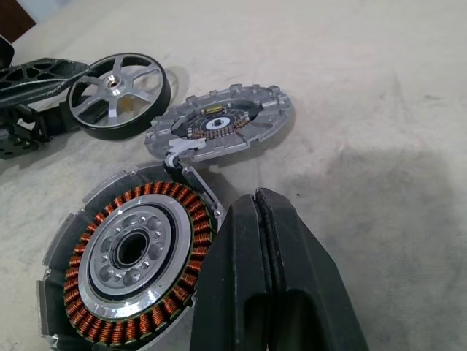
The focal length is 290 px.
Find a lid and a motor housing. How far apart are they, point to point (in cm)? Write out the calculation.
Lid: pixel (222, 131), depth ~ 16.4 cm
Motor housing: pixel (131, 257), depth ~ 13.2 cm
Difference across the image ~ 7.5 cm
Depth difference = 16.4 - 13.2 = 3.2 cm
Total distance = sqrt(difference across the image**2 + depth difference**2) = sqrt(7.5**2 + 3.2**2) = 8.2 cm
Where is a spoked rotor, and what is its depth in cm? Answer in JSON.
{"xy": [120, 94], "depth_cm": 23.1}
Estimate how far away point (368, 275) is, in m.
0.110
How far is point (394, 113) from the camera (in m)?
0.148
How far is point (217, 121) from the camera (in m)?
0.177
